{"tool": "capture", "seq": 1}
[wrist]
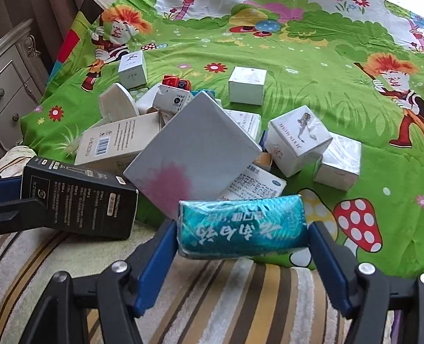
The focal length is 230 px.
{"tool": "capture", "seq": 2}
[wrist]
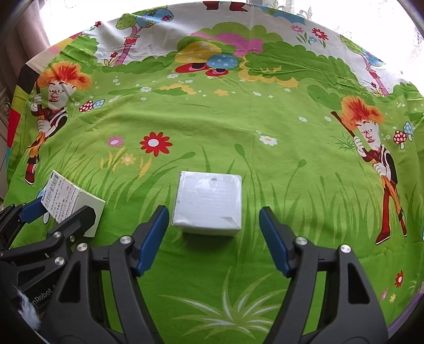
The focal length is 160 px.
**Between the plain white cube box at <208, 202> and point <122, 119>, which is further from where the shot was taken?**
point <122, 119>

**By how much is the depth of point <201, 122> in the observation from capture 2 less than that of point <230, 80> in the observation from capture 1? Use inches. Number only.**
3.0

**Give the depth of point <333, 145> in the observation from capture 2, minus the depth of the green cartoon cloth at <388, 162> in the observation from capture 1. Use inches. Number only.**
-1.4

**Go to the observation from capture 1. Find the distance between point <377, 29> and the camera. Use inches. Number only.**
13.0

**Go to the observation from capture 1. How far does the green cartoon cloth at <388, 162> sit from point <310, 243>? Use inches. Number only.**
7.7

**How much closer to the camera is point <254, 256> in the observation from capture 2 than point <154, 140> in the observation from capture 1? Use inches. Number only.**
1.9

